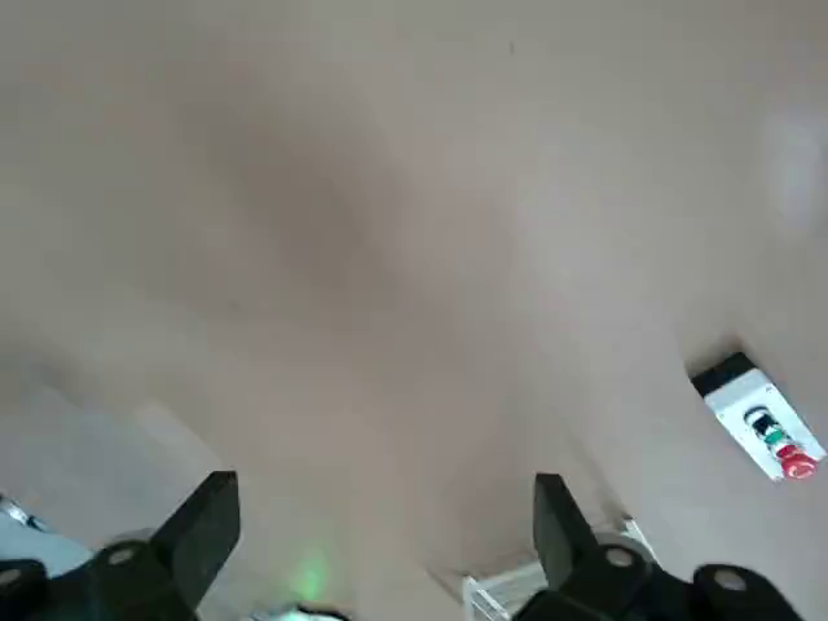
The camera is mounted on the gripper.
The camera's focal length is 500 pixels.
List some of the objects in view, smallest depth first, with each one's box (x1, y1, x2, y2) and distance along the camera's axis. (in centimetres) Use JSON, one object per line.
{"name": "emergency stop button box", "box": [691, 352, 825, 481], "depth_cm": 58.0}
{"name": "white plastic basket", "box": [463, 519, 656, 621], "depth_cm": 88.1}

